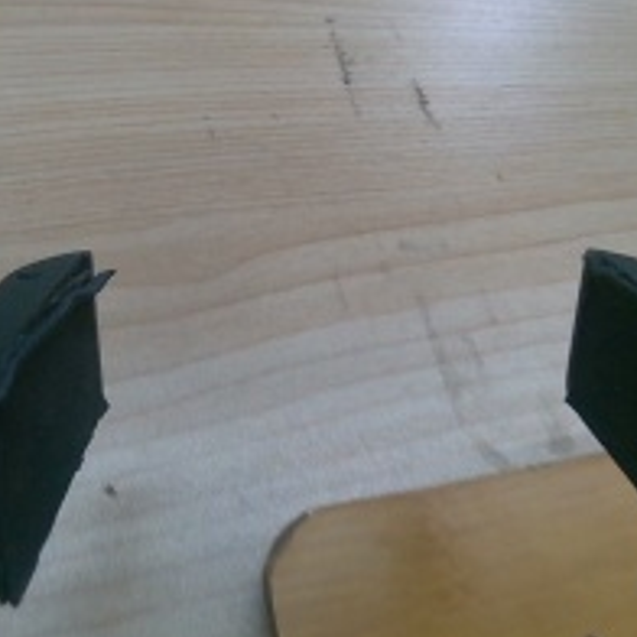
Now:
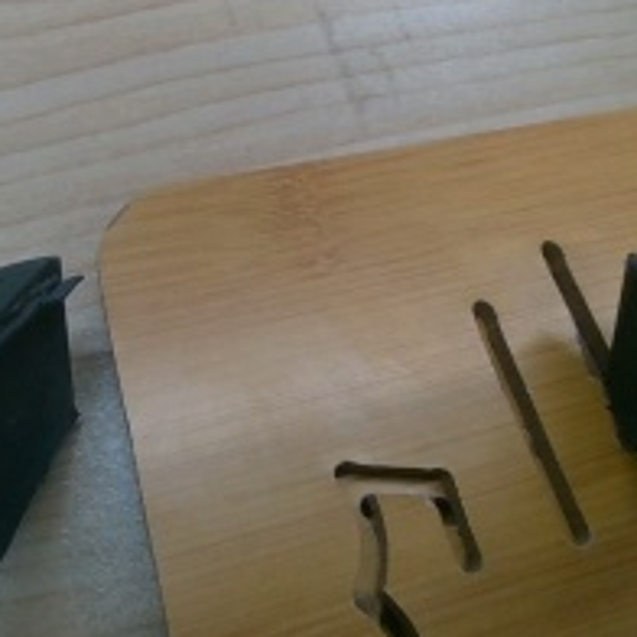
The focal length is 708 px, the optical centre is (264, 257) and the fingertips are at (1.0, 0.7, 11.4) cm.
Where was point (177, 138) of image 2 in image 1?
[303, 424]
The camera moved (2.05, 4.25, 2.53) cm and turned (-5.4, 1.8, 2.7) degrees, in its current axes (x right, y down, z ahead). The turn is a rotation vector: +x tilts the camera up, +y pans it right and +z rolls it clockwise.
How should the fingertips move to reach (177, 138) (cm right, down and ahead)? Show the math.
Same point in image 1: (303, 424)
Lens distortion: small
With the camera's turn undone = (303, 424) rotated by (5.4, -1.8, -2.7) degrees = (286, 353)
Parallax in y = 353 - 138 = 215 px
Pixels from centre = 353 - 257 = 96 px
Depth = (focal length * move down - pixels from centre * move ahead) / parallax = (708 * 4.25 - 96 * 2.53) / 215 = (3009 - 242.88) / 215 = 2766.12 / 215 = 12.9 cm
Right of the camera = (x - centre x) * depth / focal length = (177 - 264) * 12.9 / 708 = -1.6 cm
Down from the camera = (y - centre y) * depth / focal length = (138 - 257) * 12.9 / 708 = -2.2 cm
Offset = (right, down, depth) - fingertips = (-1.6, -2.2, 12.9) - (1.0, 0.7, 11.4) = (-2.6, -2.9, 1.5) cm
Between the fingers? no
